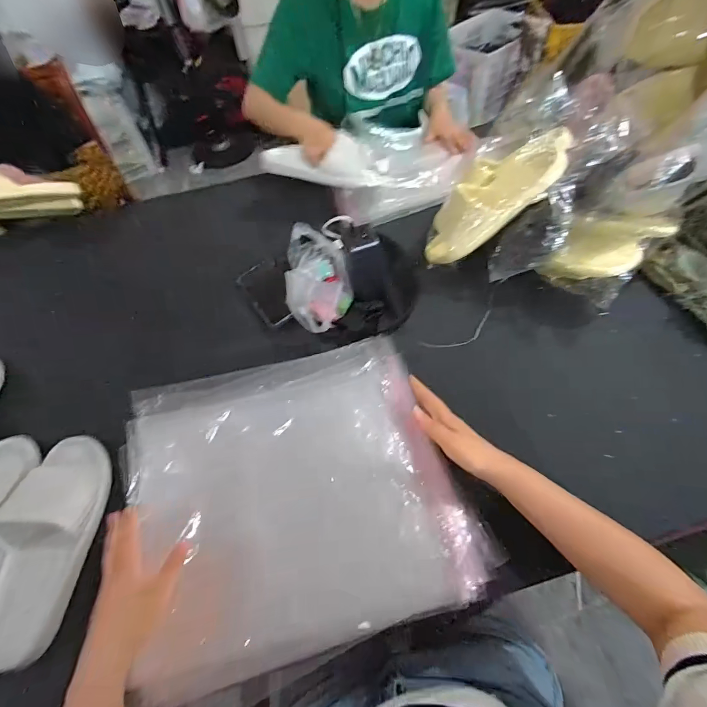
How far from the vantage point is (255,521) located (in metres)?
0.436

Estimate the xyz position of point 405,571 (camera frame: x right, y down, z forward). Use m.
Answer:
(0.060, 0.245, 0.388)

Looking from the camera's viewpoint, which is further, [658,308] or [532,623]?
[532,623]

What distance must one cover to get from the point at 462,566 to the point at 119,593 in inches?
14.11

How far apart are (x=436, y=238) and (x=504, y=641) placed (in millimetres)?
661

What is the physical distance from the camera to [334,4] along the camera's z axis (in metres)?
0.898

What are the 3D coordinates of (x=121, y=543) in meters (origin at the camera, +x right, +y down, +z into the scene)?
(-0.256, 0.213, 0.399)

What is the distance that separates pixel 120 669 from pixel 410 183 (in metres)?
0.877

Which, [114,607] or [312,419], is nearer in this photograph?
[114,607]

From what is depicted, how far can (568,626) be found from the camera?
957 millimetres

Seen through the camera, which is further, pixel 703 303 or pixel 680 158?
pixel 703 303

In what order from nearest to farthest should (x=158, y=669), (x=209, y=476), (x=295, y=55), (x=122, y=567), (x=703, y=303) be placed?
1. (x=158, y=669)
2. (x=122, y=567)
3. (x=209, y=476)
4. (x=703, y=303)
5. (x=295, y=55)

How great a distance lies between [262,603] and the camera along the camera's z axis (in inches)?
15.01

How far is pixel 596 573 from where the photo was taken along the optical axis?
0.359m

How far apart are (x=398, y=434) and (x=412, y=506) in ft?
0.313

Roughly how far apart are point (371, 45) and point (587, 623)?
65.34 inches

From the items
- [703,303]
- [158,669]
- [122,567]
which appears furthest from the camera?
[703,303]

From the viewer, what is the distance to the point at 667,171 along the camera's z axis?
48.6cm

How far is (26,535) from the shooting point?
0.457m

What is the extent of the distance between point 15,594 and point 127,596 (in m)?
0.179

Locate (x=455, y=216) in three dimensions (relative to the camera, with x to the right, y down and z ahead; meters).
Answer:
(0.179, -0.235, 0.630)

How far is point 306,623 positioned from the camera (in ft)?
1.201

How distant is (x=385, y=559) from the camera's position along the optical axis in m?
0.397
